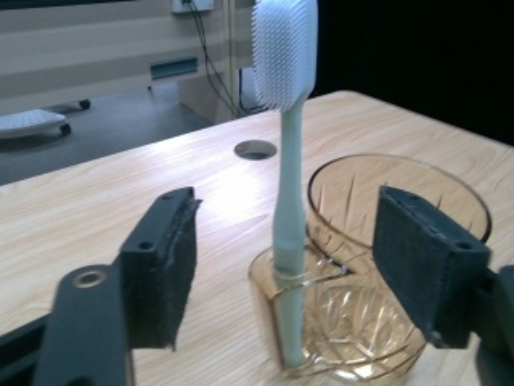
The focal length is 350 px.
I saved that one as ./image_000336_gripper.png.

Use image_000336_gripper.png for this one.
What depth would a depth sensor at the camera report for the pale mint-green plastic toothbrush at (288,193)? approximately 120 mm
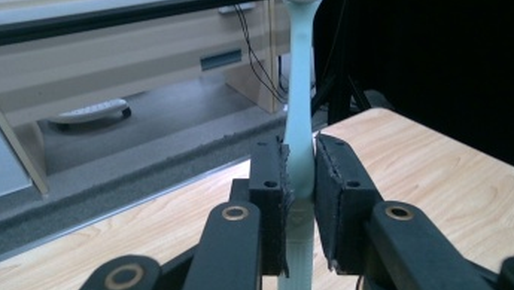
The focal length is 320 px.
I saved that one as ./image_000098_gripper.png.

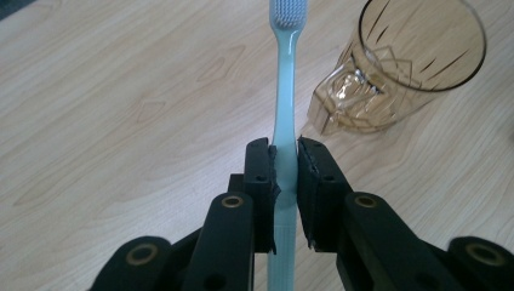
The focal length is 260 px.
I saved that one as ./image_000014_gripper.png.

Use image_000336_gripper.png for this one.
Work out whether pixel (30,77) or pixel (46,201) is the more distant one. pixel (30,77)
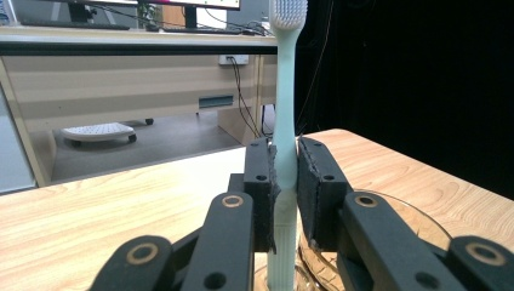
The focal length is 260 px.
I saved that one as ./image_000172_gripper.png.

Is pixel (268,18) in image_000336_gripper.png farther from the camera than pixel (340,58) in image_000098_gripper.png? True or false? false
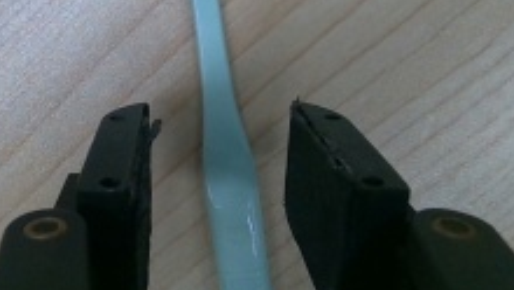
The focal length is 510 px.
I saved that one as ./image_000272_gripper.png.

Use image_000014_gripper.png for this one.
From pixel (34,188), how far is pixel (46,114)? approximately 71 mm
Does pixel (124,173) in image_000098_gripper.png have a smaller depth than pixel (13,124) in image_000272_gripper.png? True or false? false
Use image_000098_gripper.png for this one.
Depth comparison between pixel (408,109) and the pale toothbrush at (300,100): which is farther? pixel (408,109)
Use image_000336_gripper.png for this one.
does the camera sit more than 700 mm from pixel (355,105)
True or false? false
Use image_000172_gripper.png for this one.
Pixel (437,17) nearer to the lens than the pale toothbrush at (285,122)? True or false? false
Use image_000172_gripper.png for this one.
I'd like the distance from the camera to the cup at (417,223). approximately 152 mm
